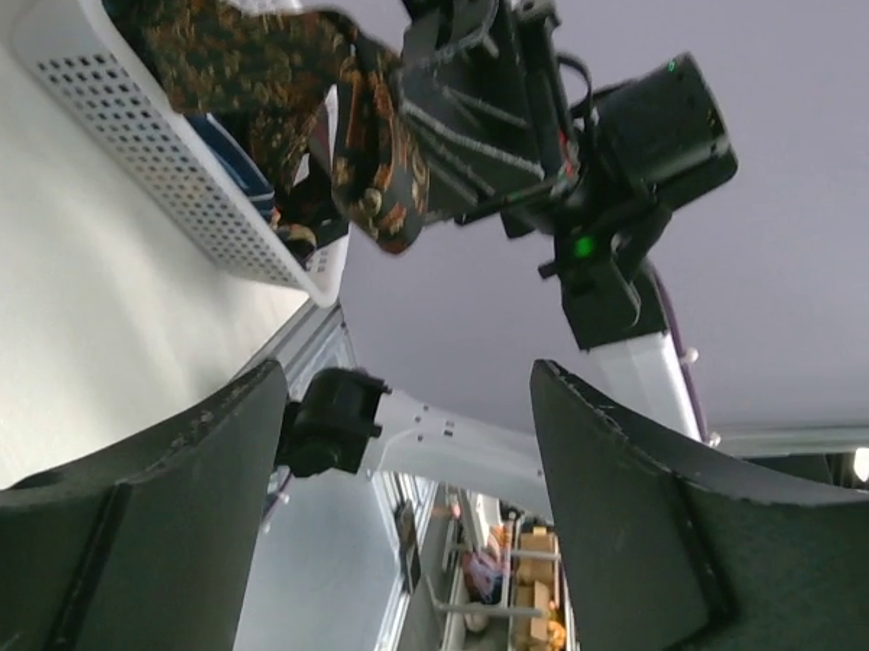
If I wanted my jaws lined up with the fabric at (x=253, y=71), how far would I slide sideways? Give it in centimeters. Positive means left.
8.9
Along the line the hand is pointing, how far ahead of the fingertips does the fabric at (x=253, y=71) lie? Give it in centimeters.
23.1
